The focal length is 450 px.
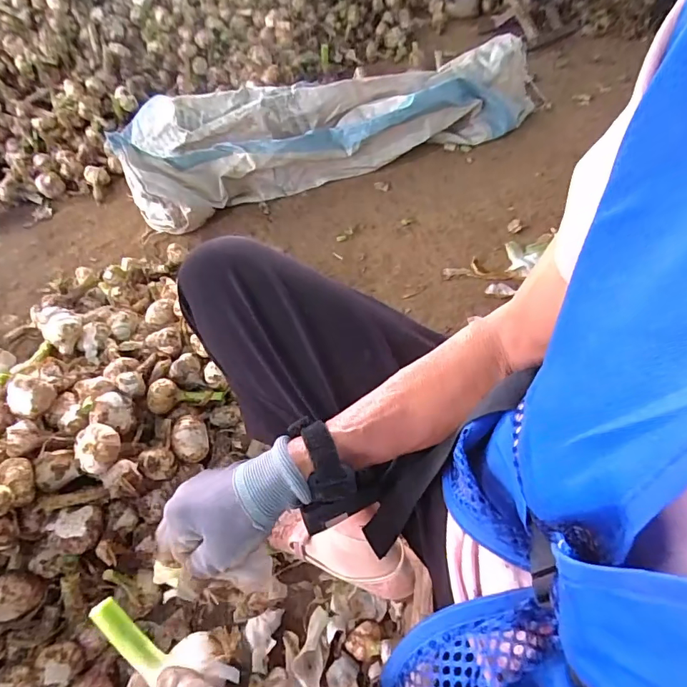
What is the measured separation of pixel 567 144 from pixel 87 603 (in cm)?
130.0

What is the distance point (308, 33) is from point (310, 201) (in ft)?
2.188

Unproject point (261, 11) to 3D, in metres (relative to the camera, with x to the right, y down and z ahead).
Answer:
(-0.236, -0.947, 1.298)

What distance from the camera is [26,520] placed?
53.5 centimetres

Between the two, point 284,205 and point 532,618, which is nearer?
point 532,618

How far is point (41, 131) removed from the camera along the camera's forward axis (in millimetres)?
1151

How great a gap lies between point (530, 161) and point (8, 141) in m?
1.299

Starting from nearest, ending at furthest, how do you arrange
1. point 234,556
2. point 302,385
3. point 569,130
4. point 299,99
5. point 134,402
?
point 234,556
point 302,385
point 134,402
point 299,99
point 569,130

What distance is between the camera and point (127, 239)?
3.363 ft

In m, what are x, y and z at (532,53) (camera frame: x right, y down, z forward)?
(0.552, -0.847, 1.356)

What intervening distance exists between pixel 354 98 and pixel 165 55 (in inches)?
23.29

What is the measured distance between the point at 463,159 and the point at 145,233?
0.775 meters

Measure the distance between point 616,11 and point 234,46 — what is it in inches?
48.18

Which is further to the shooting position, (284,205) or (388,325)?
(284,205)

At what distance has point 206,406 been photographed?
664 mm

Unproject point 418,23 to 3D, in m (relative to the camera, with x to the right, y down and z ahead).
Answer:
(0.246, -1.059, 1.522)

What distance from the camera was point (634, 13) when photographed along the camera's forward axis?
4.856 feet

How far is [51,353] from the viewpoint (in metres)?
0.680

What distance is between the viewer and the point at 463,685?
244mm

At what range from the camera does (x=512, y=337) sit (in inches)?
13.08

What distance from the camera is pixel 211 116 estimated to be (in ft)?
3.355

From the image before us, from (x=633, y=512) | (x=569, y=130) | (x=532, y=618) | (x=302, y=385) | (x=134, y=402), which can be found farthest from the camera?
(x=569, y=130)
